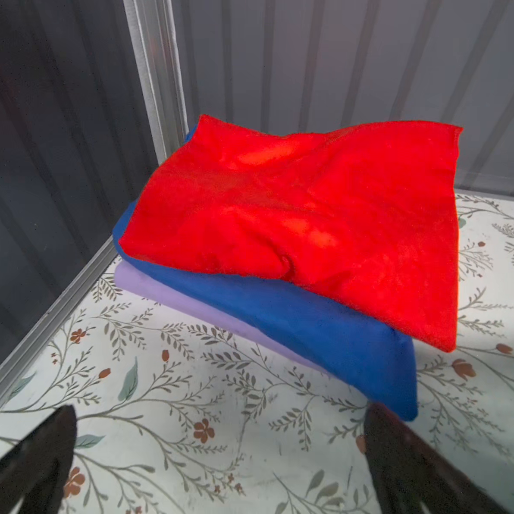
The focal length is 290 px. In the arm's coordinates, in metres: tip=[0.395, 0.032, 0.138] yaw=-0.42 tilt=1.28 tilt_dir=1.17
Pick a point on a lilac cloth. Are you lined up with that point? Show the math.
Lilac cloth: at (162, 292)
Where the gripper would land if it went straight down: (229, 499)
Error right in the image ≈ -0.054 m
Error up in the image ≈ 0.138 m
Image right, in the arm's axes = (cos(yaw), sin(yaw)) = (cos(-0.42), sin(-0.42)) = (0.913, -0.408)
Image up, in the arm's axes = (-sin(yaw), cos(yaw)) = (0.408, 0.913)
Move = error right × image right + error up × image up = -0.054 × (0.913, -0.408) + 0.138 × (0.408, 0.913) = (0.007, 0.148) m
Goal = tip + move = (0.395, 0.032) + (0.007, 0.148) = (0.402, 0.180) m
Distance to move = √(0.007² + 0.148²) = 0.148 m
Lined up (within 0.02 m)? 0.148 ≥ 0.02, so no
